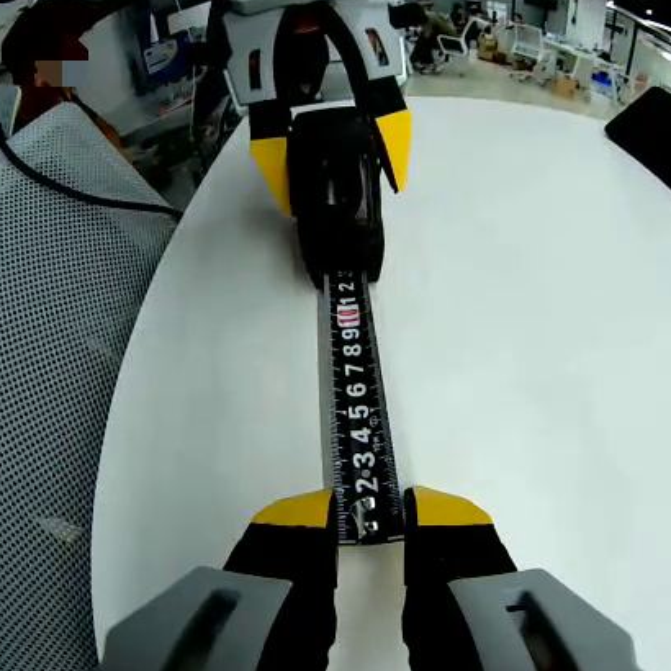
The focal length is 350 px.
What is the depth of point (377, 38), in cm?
14.5
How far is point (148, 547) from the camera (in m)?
0.106
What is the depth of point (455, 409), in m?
0.148
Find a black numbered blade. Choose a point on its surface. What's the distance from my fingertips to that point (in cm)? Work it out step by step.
Where the fingertips would meet: at (382, 476), depth ≈ 12.5 cm
Black numbered blade: at (365, 483), depth ≈ 11.7 cm
Forward = object depth - fingertip depth = 11.7 - 12.5 = -0.8 cm
Right of the fingertips ≈ -0.6 cm
Down from the fingertips ≈ -0.2 cm
Total distance = sqrt(forward^2 + right^2 + down^2) = sqrt((-0.8)^2 + (-0.6)^2 + (-0.2)^2) = 1.0 cm
